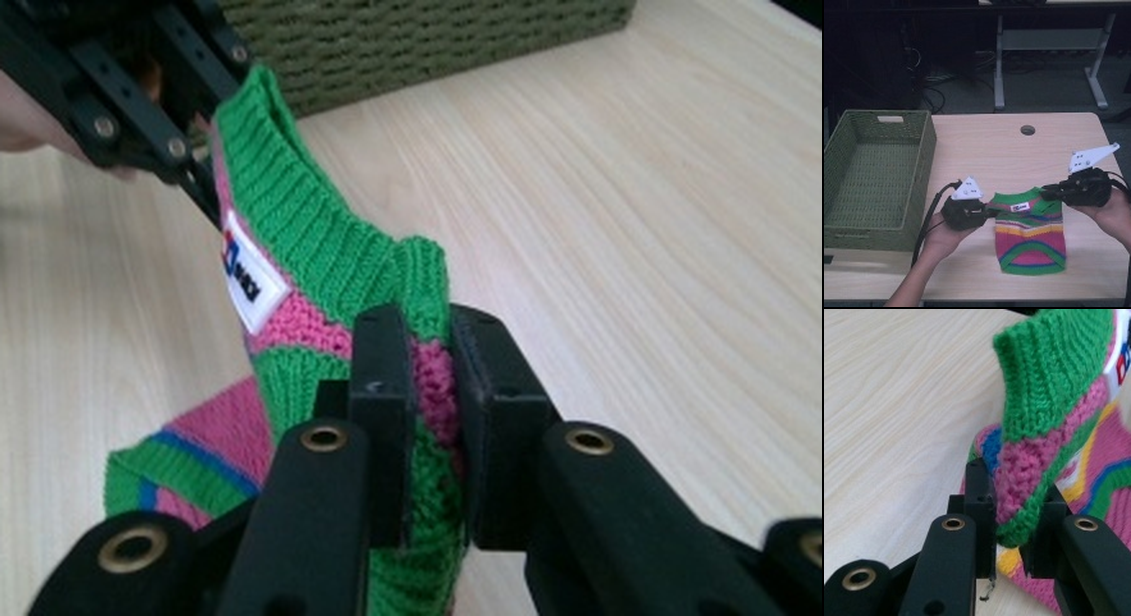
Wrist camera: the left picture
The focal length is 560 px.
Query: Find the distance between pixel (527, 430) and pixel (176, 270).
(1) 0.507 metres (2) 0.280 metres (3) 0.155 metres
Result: (2) 0.280 metres
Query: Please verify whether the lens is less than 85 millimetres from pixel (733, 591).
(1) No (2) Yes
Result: (2) Yes
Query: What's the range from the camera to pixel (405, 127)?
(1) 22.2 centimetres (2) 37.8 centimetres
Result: (2) 37.8 centimetres
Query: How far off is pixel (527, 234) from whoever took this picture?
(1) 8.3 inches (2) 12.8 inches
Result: (2) 12.8 inches
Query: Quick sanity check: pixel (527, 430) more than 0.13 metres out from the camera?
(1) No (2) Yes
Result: (1) No
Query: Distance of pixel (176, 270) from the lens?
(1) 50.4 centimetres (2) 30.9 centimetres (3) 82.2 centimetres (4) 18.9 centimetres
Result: (2) 30.9 centimetres
